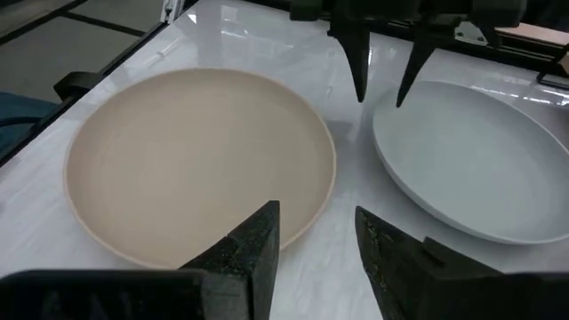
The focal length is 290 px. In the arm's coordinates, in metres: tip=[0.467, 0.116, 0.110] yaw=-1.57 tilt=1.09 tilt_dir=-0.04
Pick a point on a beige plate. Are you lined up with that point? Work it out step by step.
Beige plate: at (196, 160)
Spot straight below the gripper: (289, 295)
Offset right in the image ≈ -0.078 m
Offset up in the image ≈ 0.101 m
Image right, in the arm's axes = (cos(yaw), sin(yaw)) = (cos(-1.57), sin(-1.57)) = (0.001, -1.000)
Image up, in the arm's axes = (-sin(yaw), cos(yaw)) = (1.000, 0.001)
Move = offset right × image right + offset up × image up = -0.078 × (0.001, -1.000) + 0.101 × (1.000, 0.001) = (0.101, 0.078) m
New position = tip + move = (0.467, 0.116) + (0.101, 0.078) = (0.568, 0.194) m
Length of the move = √(0.101² + 0.078²) = 0.128 m
Lined up (within 0.02 m)? 0.128 ≥ 0.02, so no
